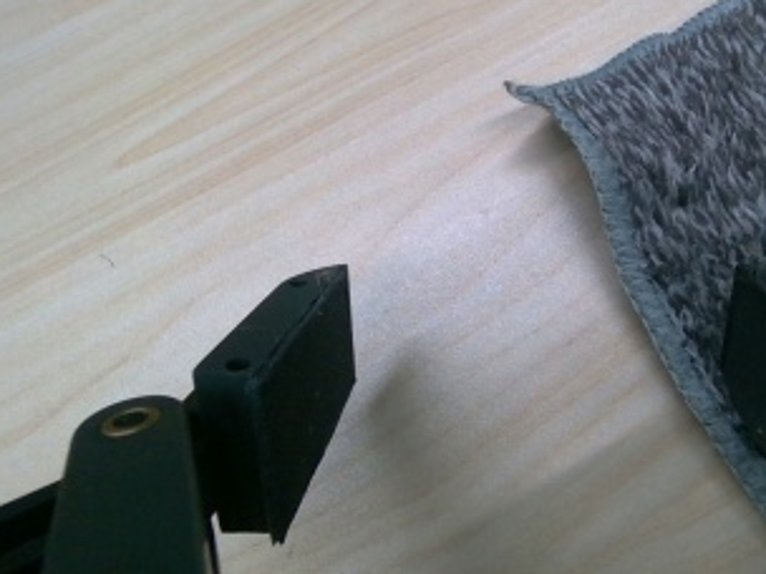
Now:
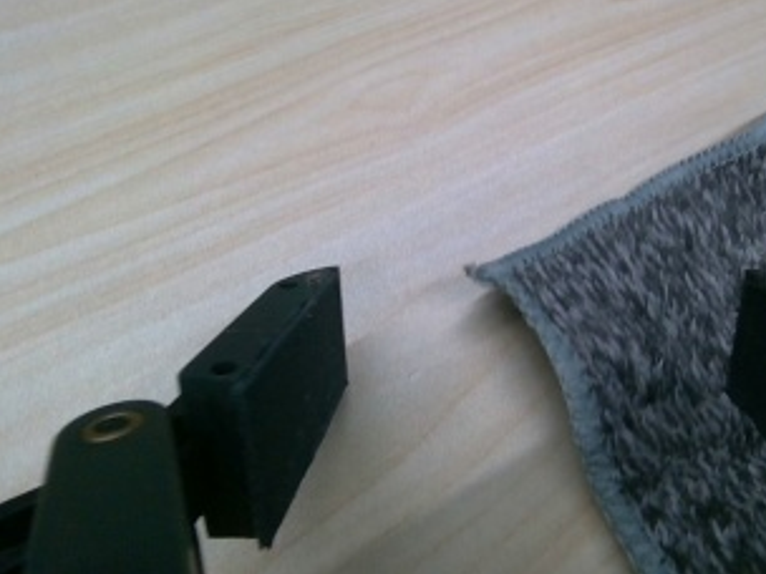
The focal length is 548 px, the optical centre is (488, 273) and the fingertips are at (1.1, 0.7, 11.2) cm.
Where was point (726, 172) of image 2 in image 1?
out of view
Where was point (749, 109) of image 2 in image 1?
out of view
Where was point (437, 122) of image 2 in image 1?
out of view
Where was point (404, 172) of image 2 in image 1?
[476, 43]
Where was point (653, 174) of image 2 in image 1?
[704, 8]
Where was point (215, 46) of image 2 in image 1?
out of view
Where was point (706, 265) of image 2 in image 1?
[754, 85]
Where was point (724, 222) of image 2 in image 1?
out of view
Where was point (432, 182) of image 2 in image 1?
[501, 50]
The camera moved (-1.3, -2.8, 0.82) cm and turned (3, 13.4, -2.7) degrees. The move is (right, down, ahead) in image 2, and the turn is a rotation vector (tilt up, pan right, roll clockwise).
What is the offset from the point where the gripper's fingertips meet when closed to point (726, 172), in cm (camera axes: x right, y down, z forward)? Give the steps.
In image 1: out of view, so can't triangulate
Depth: about 12.7 cm
Right of the camera = (x - centre x) * depth / focal length = (726 - 488) * 12.7 / 548 = 5.5 cm
Down from the camera = (y - centre y) * depth / focal length = (172 - 273) * 12.7 / 548 = -2.3 cm
Offset = (right, down, depth) - fingertips = (5.5, -2.3, 12.7) - (1.1, 0.7, 11.2) = (4.4, -3.0, 1.5) cm
Between the fingers? no
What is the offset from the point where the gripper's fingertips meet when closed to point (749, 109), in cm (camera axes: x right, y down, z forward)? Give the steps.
In image 1: out of view, so can't triangulate
Depth: about 14.9 cm
Right of the camera = (x - centre x) * depth / focal length = (749 - 488) * 14.9 / 548 = 7.1 cm
Down from the camera = (y - centre y) * depth / focal length = (109 - 273) * 14.9 / 548 = -4.5 cm
Offset = (right, down, depth) - fingertips = (7.1, -4.5, 14.9) - (1.1, 0.7, 11.2) = (6.0, -5.2, 3.7) cm
Between the fingers? no
